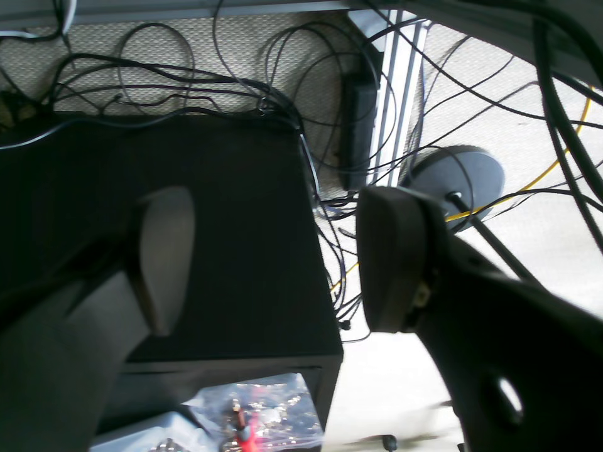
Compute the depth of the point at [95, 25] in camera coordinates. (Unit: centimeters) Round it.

52 cm

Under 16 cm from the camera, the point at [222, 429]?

No

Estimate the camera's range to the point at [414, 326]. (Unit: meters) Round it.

0.09 m

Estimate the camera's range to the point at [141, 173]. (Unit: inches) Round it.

17 in

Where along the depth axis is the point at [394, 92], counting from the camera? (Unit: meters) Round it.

0.60 m

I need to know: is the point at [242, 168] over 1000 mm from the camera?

No

